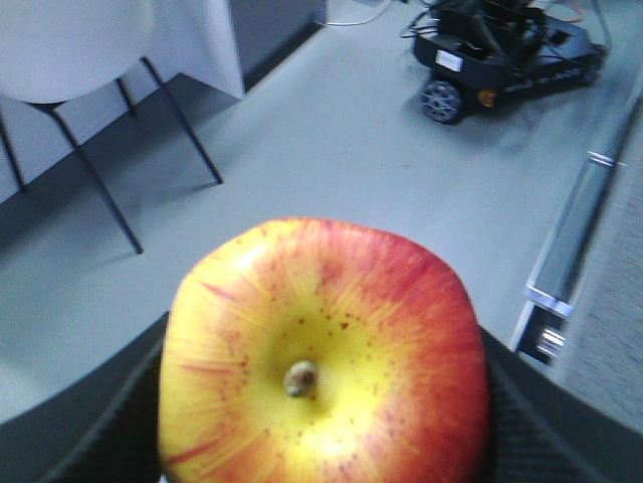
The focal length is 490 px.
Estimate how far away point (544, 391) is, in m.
0.085
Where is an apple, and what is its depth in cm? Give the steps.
Location: (322, 351)
Opposite edges: (163, 350), (482, 350)
Size in pixels = 482 − 163 = 319 px
Physical size ≈ 6.0 cm
Depth = focal length × physical size / size in pixels = 490 × 6.0 / 319 = 9.2 cm
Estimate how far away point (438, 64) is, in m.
1.729
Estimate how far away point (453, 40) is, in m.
1.817
